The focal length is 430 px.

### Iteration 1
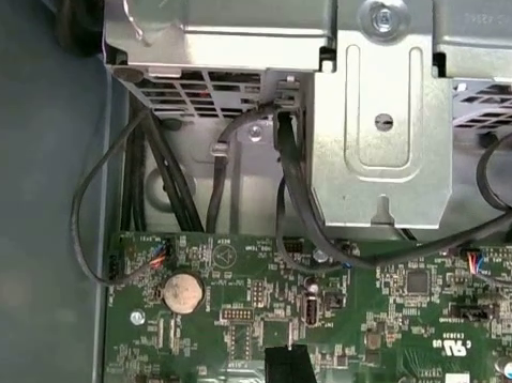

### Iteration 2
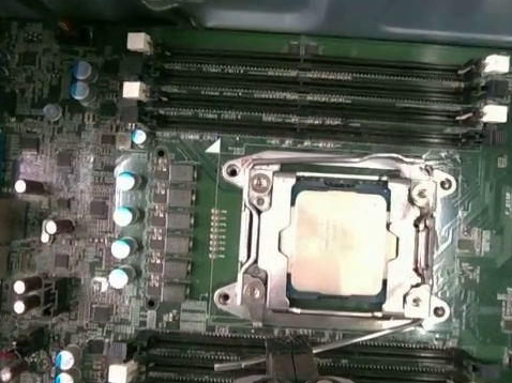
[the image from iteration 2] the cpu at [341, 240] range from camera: 17.8 cm
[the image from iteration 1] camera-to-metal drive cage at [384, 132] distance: 14.4 cm
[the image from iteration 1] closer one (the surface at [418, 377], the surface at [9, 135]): the surface at [9, 135]
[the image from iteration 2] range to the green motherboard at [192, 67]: 18.7 cm
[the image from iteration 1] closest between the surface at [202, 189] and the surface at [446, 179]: the surface at [446, 179]
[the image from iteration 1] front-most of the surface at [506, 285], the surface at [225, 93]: the surface at [225, 93]
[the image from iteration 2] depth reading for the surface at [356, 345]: 18.3 cm
